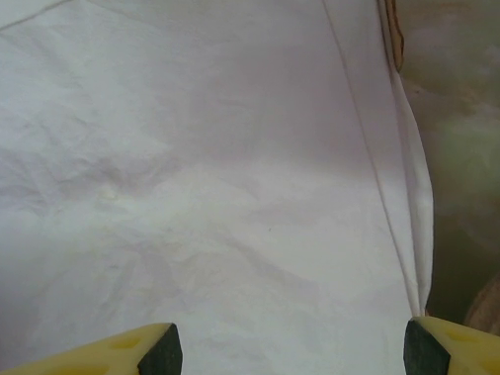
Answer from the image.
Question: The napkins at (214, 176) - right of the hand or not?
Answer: No

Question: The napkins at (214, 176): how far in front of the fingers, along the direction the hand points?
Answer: Roughly 6.3 centimetres ahead of the tips.

